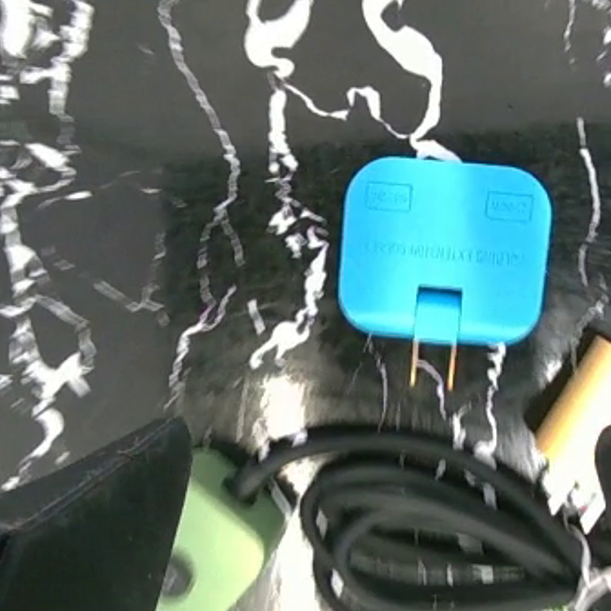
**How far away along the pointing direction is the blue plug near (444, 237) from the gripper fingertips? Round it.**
0.09 m

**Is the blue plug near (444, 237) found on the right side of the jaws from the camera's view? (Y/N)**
Y

